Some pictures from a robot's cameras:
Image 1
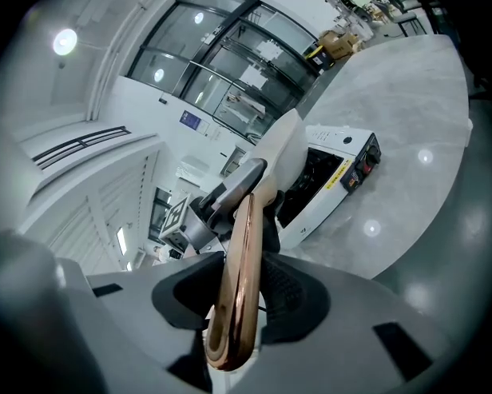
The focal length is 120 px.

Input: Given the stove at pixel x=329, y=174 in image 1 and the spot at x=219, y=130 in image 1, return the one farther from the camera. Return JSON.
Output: {"estimate": "spot at x=219, y=130 in image 1"}
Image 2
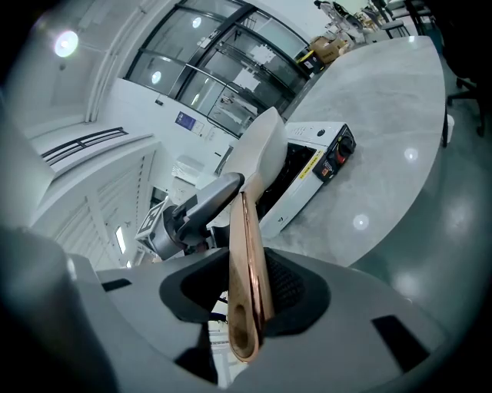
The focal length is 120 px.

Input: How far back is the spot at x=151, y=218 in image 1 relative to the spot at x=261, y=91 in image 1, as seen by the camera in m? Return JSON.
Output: {"estimate_m": 1.75}
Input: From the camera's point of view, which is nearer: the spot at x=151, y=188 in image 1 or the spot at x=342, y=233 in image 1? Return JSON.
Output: {"estimate": "spot at x=342, y=233 in image 1"}
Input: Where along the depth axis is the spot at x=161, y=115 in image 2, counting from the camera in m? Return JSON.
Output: {"estimate_m": 1.91}
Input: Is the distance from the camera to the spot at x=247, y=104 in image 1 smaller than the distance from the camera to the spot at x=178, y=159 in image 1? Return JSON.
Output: {"estimate": true}
